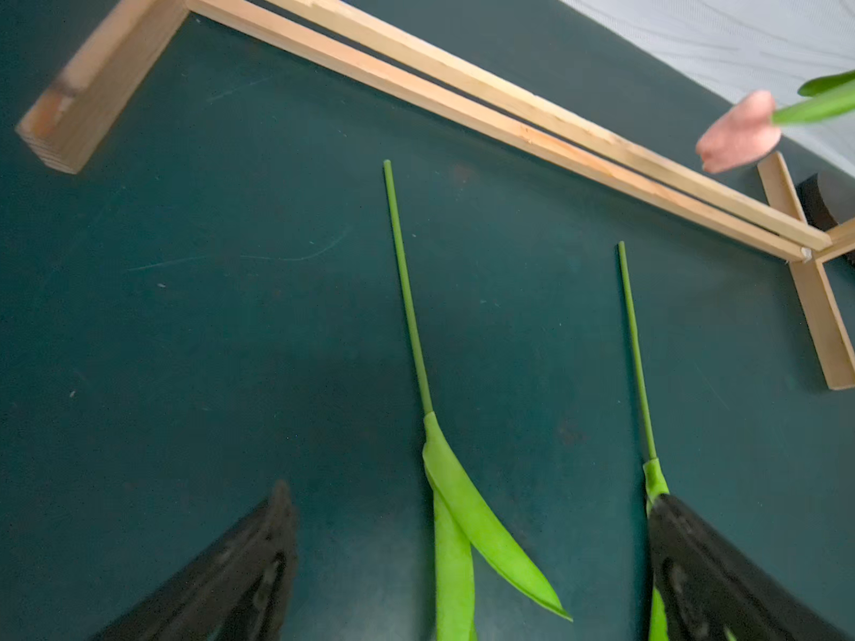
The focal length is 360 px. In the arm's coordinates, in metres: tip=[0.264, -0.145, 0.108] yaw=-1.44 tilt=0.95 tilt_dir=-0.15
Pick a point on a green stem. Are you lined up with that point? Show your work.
Green stem: at (389, 177)
Where the gripper would land, going straight down: (402, 500)
Offset right in the image ≈ -0.025 m
Offset up in the image ≈ 0.182 m
Image right, in the arm's axes = (cos(yaw), sin(yaw)) = (cos(-1.44), sin(-1.44)) = (0.130, -0.991)
Image up, in the arm's axes = (-sin(yaw), cos(yaw)) = (0.991, 0.130)
Move = offset right × image right + offset up × image up = -0.025 × (0.130, -0.991) + 0.182 × (0.991, 0.130) = (0.177, 0.048) m
New position = tip + move = (0.264, -0.145) + (0.177, 0.048) = (0.441, -0.097) m
Length of the move = √(0.177² + 0.048²) = 0.183 m
Lined up (within 0.02 m)? 0.183 ≥ 0.02, so no
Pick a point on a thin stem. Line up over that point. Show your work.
Thin stem: at (635, 341)
Where the gripper would land, going straight down: (402, 500)
Offset right in the image ≈ 0.167 m
Offset up in the image ≈ 0.099 m
Image right, in the arm's axes = (cos(yaw), sin(yaw)) = (cos(-1.44), sin(-1.44)) = (0.130, -0.991)
Image up, in the arm's axes = (-sin(yaw), cos(yaw)) = (0.991, 0.130)
Move = offset right × image right + offset up × image up = 0.167 × (0.130, -0.991) + 0.099 × (0.991, 0.130) = (0.120, -0.153) m
New position = tip + move = (0.264, -0.145) + (0.120, -0.153) = (0.384, -0.298) m
Length of the move = √(0.120² + (-0.153)²) = 0.194 m
Lined up to begin with (within 0.02 m)? 0.194 ≥ 0.02, so no
